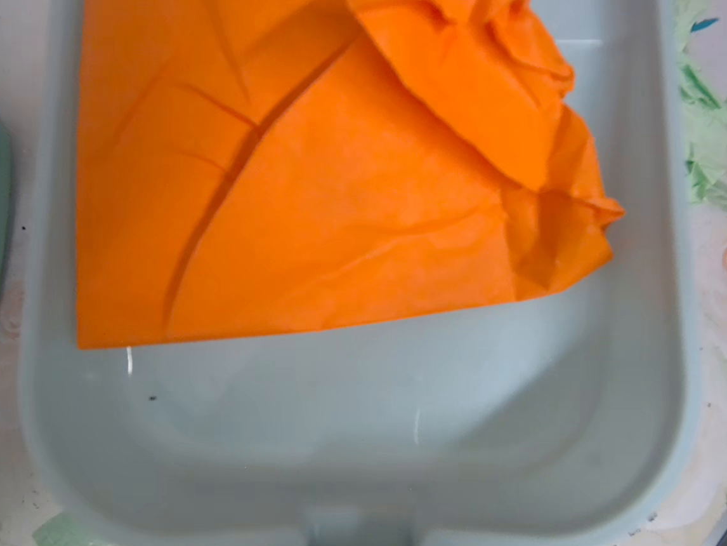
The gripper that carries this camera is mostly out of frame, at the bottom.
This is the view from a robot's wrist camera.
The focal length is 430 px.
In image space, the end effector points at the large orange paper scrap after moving up.
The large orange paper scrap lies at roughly 8.4 cm from the camera.
